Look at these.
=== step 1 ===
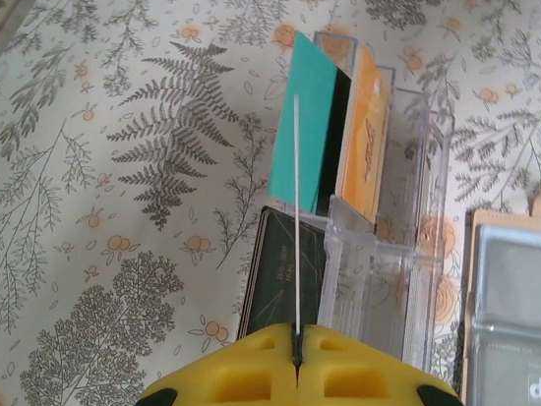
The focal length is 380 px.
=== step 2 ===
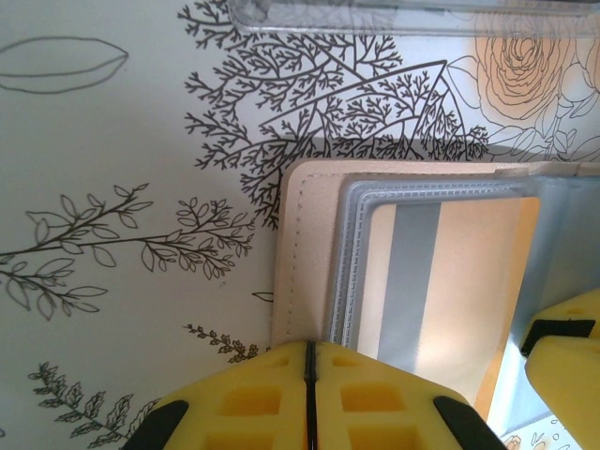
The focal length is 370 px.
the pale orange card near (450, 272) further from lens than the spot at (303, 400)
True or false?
True
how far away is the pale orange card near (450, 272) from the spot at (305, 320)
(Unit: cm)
4.4 cm
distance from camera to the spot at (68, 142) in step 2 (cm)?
6.2 cm
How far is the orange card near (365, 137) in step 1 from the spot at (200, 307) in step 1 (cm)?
16.1 cm
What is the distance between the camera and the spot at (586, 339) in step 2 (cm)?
10.0 cm
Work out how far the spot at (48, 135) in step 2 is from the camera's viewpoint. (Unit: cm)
6.1 cm
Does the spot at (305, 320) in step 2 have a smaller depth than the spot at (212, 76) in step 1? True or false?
True
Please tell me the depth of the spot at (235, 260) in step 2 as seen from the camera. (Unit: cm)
8.1 cm
